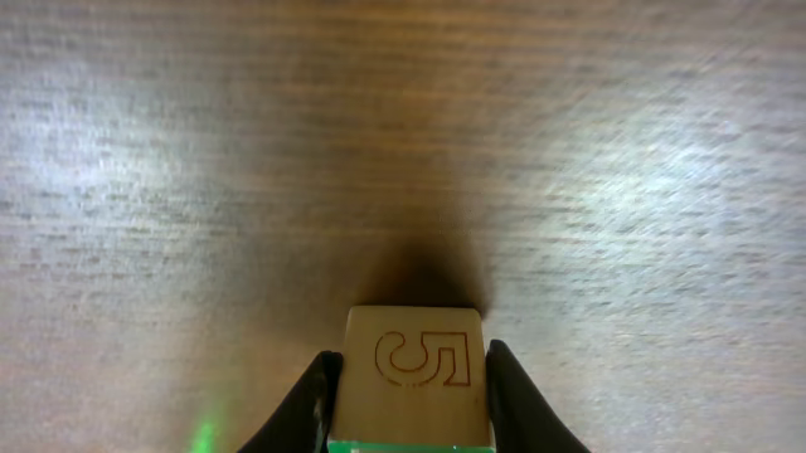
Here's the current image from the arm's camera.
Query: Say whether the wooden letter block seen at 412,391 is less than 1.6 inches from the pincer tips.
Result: yes
